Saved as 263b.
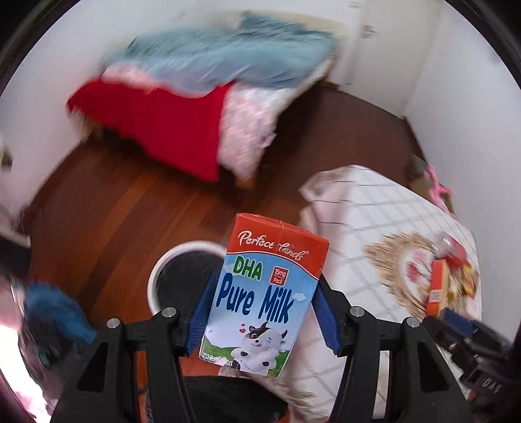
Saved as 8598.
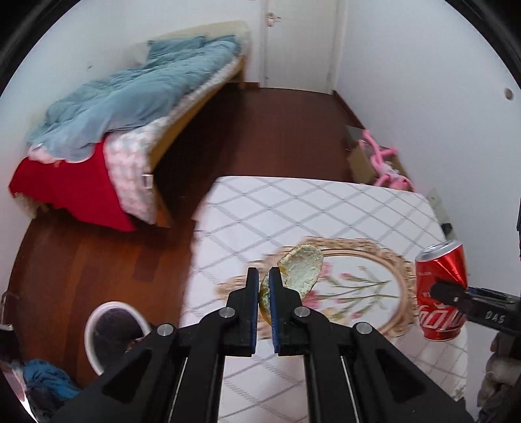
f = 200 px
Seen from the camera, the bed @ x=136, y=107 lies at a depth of 0.479 metres.
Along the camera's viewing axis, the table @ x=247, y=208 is 0.381 metres out.
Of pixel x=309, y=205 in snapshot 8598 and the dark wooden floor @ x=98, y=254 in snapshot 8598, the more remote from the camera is the dark wooden floor @ x=98, y=254 in snapshot 8598.
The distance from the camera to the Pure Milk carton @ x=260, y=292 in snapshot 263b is 0.091 metres.
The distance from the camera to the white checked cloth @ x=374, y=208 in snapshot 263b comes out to 0.400 metres.
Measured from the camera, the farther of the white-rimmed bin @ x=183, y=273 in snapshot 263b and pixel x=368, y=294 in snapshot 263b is the white-rimmed bin @ x=183, y=273 in snapshot 263b.
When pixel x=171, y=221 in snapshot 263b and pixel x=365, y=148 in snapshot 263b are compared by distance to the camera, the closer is pixel x=171, y=221 in snapshot 263b.
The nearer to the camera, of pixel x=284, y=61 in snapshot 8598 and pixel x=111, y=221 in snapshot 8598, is pixel x=111, y=221 in snapshot 8598.
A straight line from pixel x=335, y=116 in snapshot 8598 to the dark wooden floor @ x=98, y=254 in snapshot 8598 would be 2.110 metres long.
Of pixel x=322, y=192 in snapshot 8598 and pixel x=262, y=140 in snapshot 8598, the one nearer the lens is pixel x=322, y=192 in snapshot 8598.
